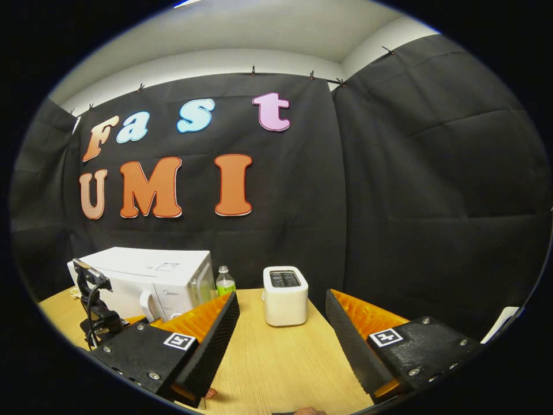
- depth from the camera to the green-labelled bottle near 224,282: 529 mm
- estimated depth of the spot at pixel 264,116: 872 mm
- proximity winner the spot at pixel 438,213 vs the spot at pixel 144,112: the spot at pixel 438,213
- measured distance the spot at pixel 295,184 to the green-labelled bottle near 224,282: 603 mm
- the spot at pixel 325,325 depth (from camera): 427 mm
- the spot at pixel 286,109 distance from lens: 918 mm
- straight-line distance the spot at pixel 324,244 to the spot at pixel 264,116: 823 mm
